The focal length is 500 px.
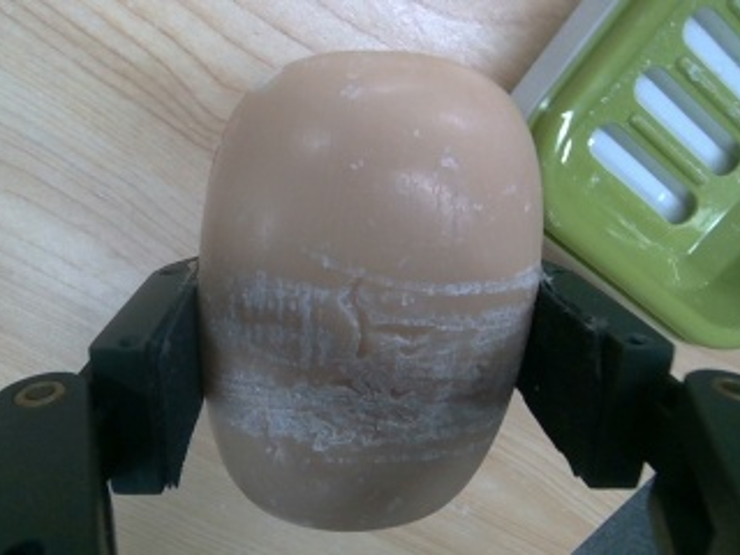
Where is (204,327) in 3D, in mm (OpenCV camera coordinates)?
(-28, 8, 84)

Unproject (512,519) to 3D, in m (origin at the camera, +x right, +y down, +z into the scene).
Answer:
(0.055, 0.095, 0.202)

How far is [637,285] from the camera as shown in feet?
0.423

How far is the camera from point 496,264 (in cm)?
7.7

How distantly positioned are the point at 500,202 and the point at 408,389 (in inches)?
1.24

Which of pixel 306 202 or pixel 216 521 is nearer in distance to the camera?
pixel 306 202

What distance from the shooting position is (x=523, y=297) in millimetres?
84

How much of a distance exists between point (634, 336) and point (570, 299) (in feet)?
0.040

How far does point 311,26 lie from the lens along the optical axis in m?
0.129

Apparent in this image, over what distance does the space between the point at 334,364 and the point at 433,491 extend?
0.031m

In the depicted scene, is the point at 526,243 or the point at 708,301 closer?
the point at 526,243

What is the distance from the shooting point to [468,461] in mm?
88

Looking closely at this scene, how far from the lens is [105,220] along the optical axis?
13.8 cm

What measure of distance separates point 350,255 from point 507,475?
15.6 centimetres

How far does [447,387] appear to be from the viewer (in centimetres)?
8.0

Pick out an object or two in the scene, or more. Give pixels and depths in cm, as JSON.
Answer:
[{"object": "green dish", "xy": [704, 183], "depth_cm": 15.2}]

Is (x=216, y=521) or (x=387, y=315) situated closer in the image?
(x=387, y=315)

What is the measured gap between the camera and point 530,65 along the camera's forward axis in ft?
0.465
